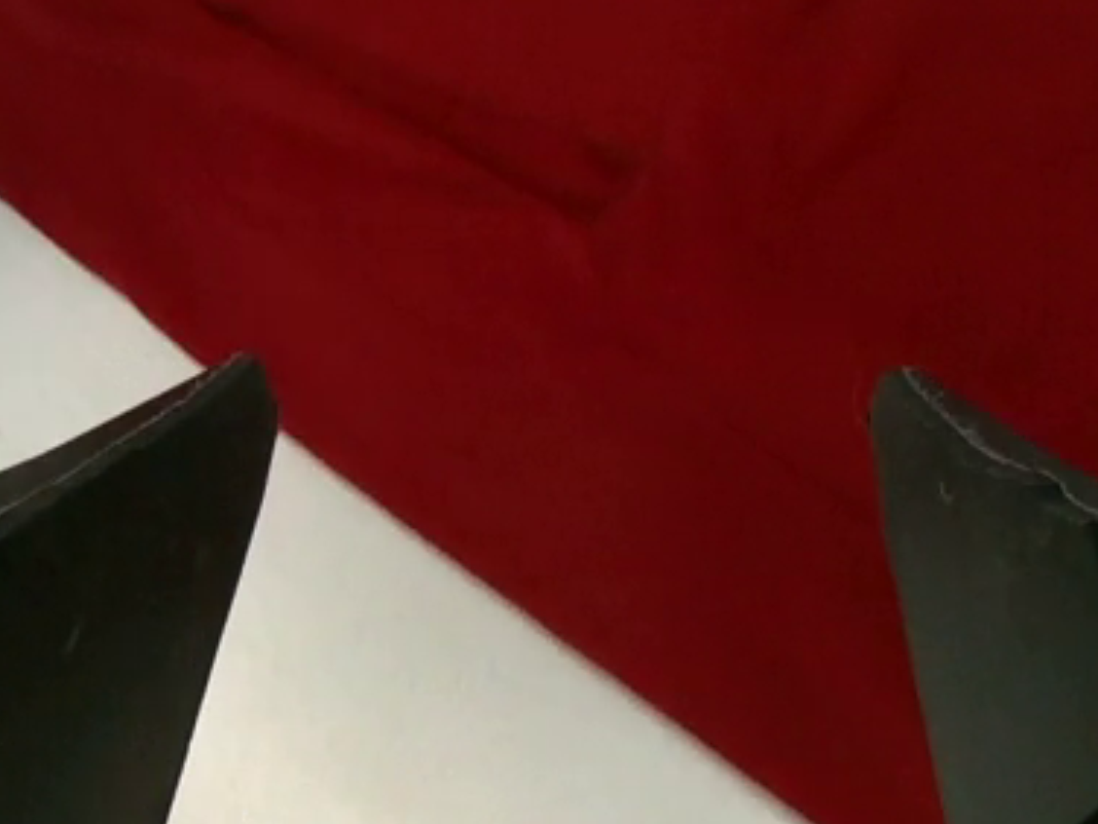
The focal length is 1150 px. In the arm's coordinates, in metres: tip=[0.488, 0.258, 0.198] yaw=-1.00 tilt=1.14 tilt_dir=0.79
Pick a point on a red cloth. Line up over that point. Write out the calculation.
Red cloth: at (588, 124)
Spot straight below the gripper: (869, 451)
Offset right in the picture ≈ -0.078 m
Offset up in the picture ≈ 0.097 m
Picture right, in the arm's axes = (cos(yaw), sin(yaw)) = (cos(-1.00), sin(-1.00)) = (0.540, -0.841)
Picture up, in the arm's axes = (-sin(yaw), cos(yaw)) = (0.841, 0.540)
Move = offset right × picture right + offset up × picture up = -0.078 × (0.540, -0.841) + 0.097 × (0.841, 0.540) = (0.039, 0.118) m
Goal = tip + move = (0.488, 0.258) + (0.039, 0.118) = (0.527, 0.376) m
Length of the move = √(0.039² + 0.118²) = 0.124 m
Lined up already (within 0.02 m)? 0.124 ≥ 0.02, so no
